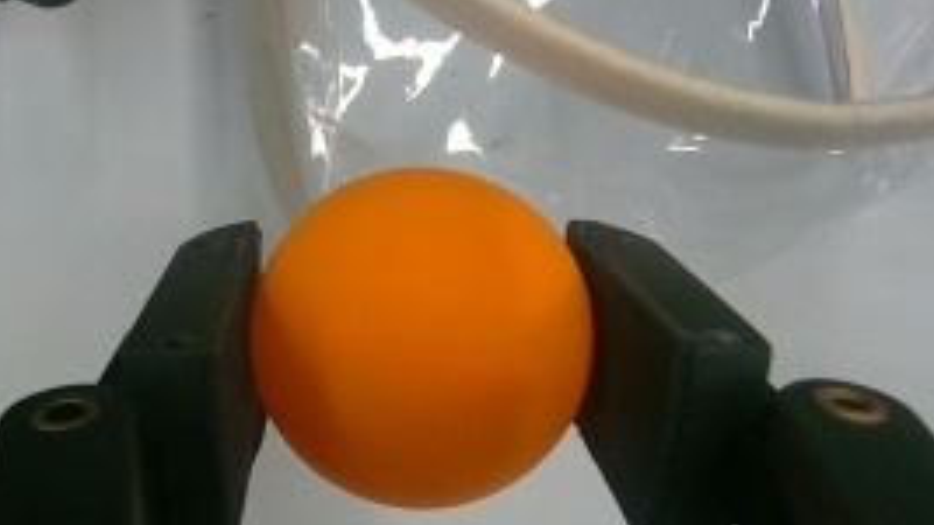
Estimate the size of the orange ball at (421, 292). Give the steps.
Actual span ≈ 4.4 cm
Endpoints: (421, 169), (421, 505)
Span in pixels = 505 - 169 = 336 px
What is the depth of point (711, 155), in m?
0.30
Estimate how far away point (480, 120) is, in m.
0.32
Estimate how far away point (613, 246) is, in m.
0.10
